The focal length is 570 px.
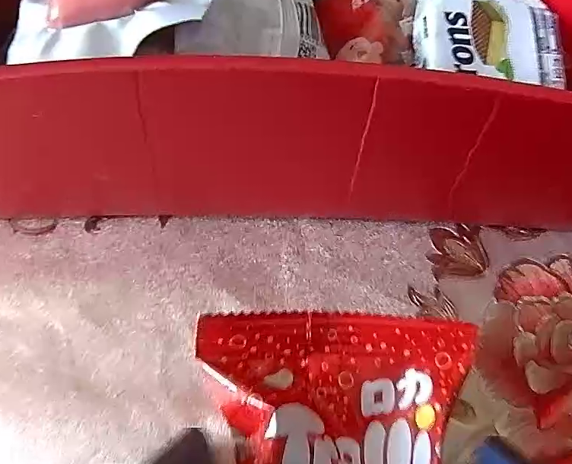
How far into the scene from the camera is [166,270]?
0.18 metres

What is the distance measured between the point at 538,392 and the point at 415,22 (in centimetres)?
14.0

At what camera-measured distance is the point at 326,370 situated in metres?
0.14

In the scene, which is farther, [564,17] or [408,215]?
[564,17]

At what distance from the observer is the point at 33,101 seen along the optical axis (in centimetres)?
14.6

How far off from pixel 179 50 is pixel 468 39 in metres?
0.10

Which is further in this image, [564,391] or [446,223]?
[446,223]

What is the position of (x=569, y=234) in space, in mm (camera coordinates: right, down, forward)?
(111, -2, 205)

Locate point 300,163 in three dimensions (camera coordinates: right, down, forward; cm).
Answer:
(0.4, -2.1, 17.3)

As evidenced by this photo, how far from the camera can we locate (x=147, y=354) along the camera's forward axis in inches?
6.64

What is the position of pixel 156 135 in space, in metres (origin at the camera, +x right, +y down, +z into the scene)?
(-0.038, -0.028, 0.161)

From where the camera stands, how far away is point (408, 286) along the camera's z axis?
0.19m

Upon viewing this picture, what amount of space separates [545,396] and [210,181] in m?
0.13

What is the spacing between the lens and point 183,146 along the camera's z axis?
165 mm

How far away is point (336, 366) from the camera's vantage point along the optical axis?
0.467 ft

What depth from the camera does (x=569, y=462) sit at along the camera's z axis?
15.5cm

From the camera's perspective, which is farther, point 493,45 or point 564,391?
point 493,45

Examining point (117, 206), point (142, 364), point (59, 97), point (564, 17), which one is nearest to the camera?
point (59, 97)

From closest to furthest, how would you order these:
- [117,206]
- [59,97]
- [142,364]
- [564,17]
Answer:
[59,97]
[142,364]
[117,206]
[564,17]

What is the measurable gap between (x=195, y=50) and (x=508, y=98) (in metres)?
0.09

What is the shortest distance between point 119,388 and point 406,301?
96mm

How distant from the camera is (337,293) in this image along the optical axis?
0.18m

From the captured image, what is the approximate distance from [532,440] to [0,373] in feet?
0.56
